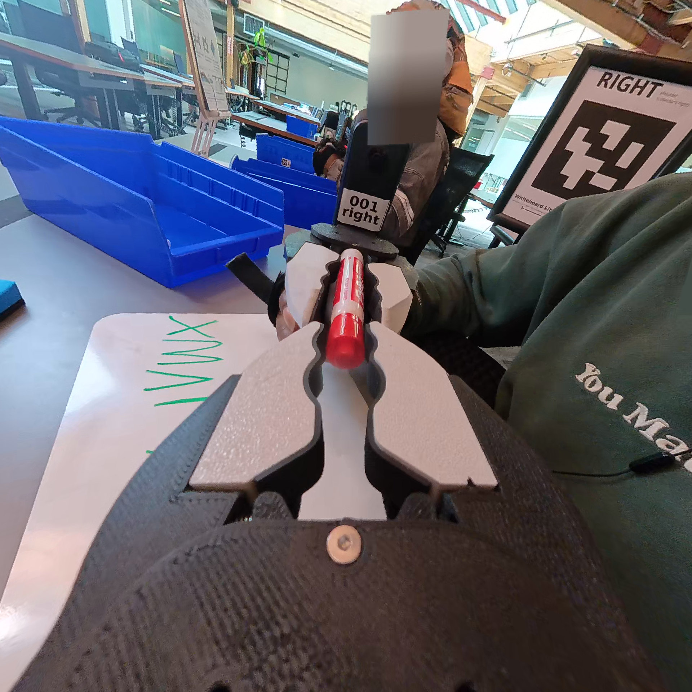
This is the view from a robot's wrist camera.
Operator: What's the range from the camera to the spot at (444, 461)?
Robot: 68 millimetres
Operator: From the camera, how far is the spot at (523, 20)?
Robot: 4543 millimetres
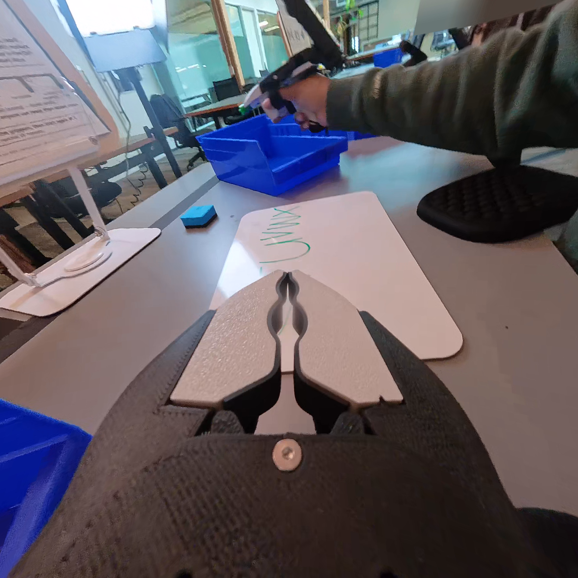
Operator: What's the range from the camera to the spot at (296, 260)?
Robot: 306 millimetres
Operator: From the camera, how far is the spot at (191, 377)?
Robot: 70 millimetres
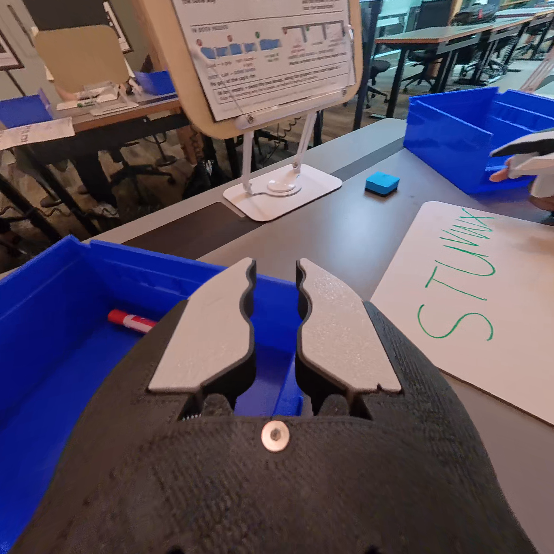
Operator: What's the range from the camera to the spot at (207, 170)?
Robot: 1829 millimetres
Operator: From the camera, how far is the spot at (545, 529)?
Robot: 159 millimetres
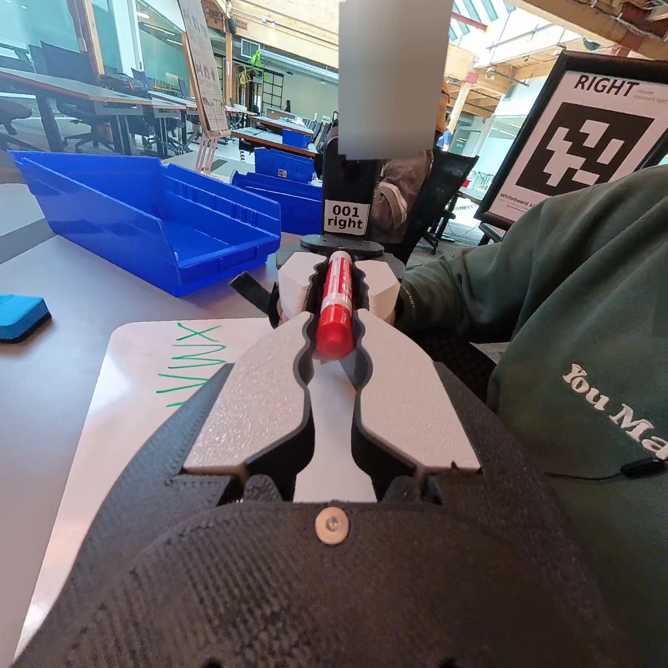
Operator: What's the range from the camera to the spot at (62, 547)?
Robot: 156 millimetres
Operator: From the camera, how far is the spot at (44, 348)?
Robot: 259 millimetres
